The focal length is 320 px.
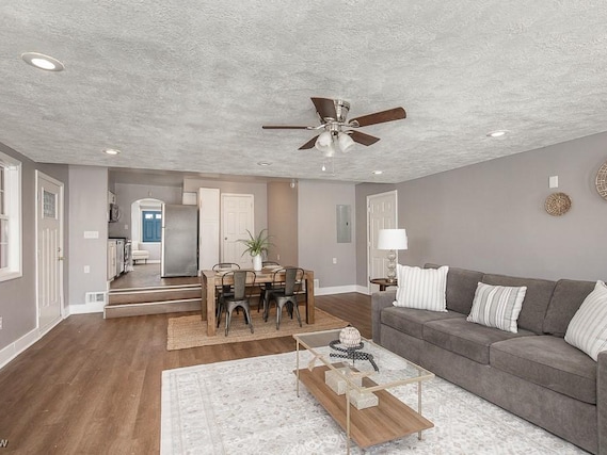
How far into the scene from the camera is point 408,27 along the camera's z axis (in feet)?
4.99

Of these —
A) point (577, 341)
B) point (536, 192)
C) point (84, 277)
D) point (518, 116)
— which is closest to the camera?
point (577, 341)

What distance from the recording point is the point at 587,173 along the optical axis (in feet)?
11.1

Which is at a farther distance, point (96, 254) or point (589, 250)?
point (96, 254)

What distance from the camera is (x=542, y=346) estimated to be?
7.74 ft

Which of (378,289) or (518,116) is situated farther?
(378,289)

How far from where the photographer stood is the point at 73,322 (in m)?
4.68

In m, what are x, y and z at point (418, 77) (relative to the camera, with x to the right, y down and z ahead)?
(0.70, -0.92, 2.02)

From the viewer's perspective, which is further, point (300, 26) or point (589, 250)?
point (589, 250)

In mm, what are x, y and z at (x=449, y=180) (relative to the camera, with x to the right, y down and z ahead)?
(2209, -713, 5026)

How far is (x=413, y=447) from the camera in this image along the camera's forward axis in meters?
2.01

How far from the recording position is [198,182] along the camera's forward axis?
24.9 ft

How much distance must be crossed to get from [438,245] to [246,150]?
135 inches

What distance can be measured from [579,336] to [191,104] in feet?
10.3

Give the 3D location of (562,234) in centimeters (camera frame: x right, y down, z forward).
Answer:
(278, 8, 361)

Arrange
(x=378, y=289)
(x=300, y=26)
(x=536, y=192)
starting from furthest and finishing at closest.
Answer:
(x=378, y=289) → (x=536, y=192) → (x=300, y=26)

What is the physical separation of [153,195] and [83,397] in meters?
6.85

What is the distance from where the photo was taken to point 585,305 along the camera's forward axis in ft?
7.85

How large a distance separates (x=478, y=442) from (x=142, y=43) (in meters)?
2.97

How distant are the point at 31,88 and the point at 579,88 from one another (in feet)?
11.9

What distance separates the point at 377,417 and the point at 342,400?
26 centimetres

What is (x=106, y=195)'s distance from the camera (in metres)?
5.33

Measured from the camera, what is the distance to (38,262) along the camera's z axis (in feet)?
13.1
